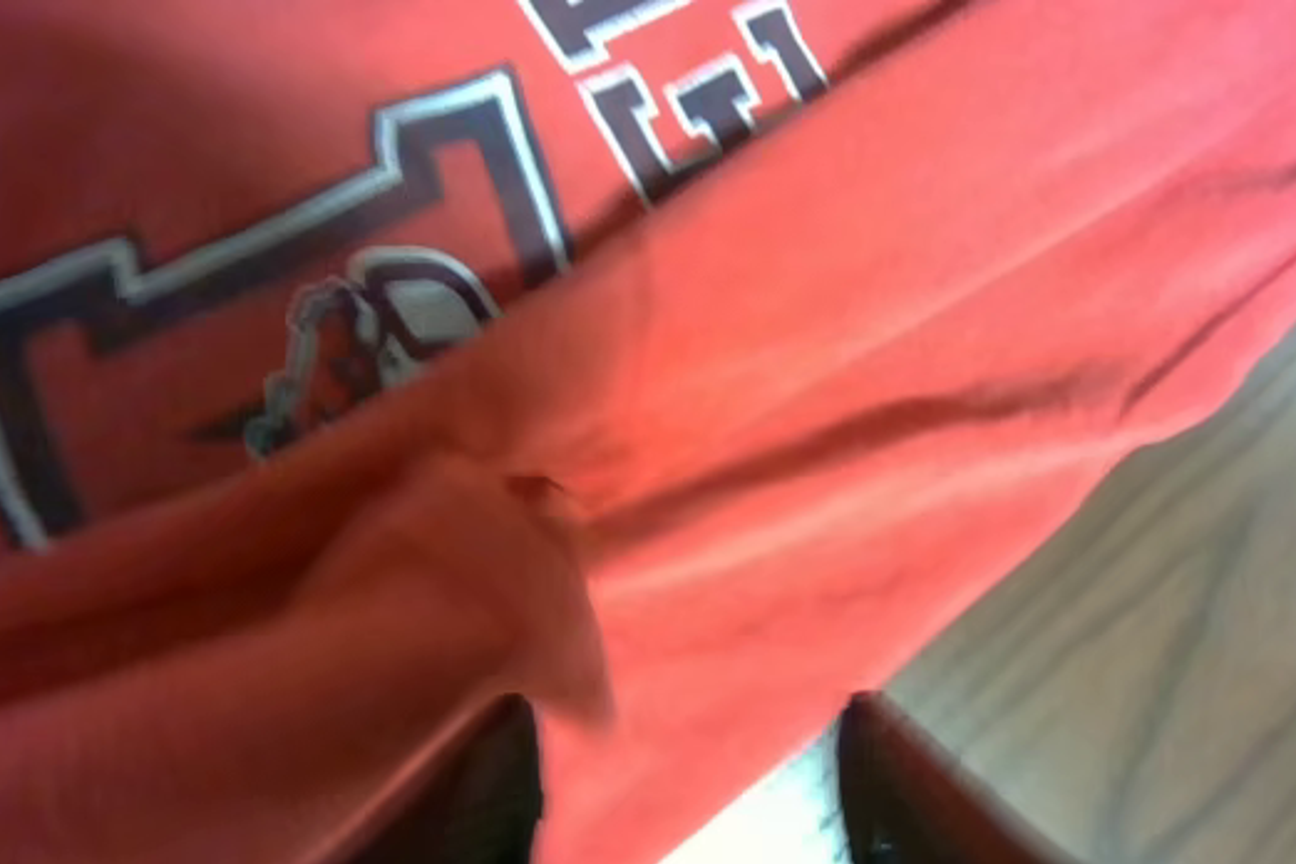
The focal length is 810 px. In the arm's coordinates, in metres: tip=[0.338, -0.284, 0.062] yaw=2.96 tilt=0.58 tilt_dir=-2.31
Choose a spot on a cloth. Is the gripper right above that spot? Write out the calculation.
Cloth: at (785, 418)
Spot straight below the gripper: (579, 635)
Offset right in the image ≈ 0.045 m
Offset up in the image ≈ 0.042 m
Image right, in the arm's axes = (cos(yaw), sin(yaw)) = (cos(2.96), sin(2.96)) = (-0.984, 0.181)
Image up, in the arm's axes = (-sin(yaw), cos(yaw)) = (-0.181, -0.984)
Move = offset right × image right + offset up × image up = 0.045 × (-0.984, 0.181) + 0.042 × (-0.181, -0.984) = (-0.052, -0.033) m
Target = tip + move = (0.338, -0.284) + (-0.052, -0.033) = (0.286, -0.317) m
Length of the move = √((-0.052)² + (-0.033)²) = 0.062 m
Lined up (within 0.02 m)? 0.062 ≥ 0.02, so no
